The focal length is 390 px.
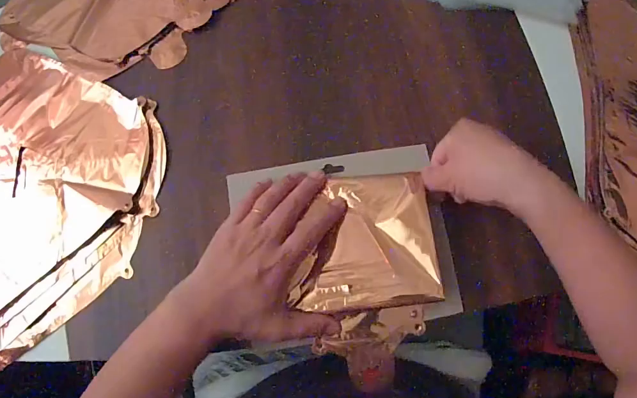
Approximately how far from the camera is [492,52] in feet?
1.330

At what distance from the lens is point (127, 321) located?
334 mm

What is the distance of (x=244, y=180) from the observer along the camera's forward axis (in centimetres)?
35.8

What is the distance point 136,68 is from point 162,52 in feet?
0.120

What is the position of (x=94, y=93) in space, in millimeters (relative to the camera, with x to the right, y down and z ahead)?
(-265, -127, 395)

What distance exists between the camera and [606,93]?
387 millimetres

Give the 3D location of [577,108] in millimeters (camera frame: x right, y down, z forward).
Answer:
(301, -114, 382)

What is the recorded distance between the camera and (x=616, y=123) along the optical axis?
14.89 inches

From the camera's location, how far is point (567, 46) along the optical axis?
0.403 meters

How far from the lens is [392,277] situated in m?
0.319

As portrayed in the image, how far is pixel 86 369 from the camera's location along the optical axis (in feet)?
1.047

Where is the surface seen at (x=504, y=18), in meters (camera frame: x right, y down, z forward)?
(0.226, -0.234, 0.418)

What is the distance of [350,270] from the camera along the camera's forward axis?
32.9cm
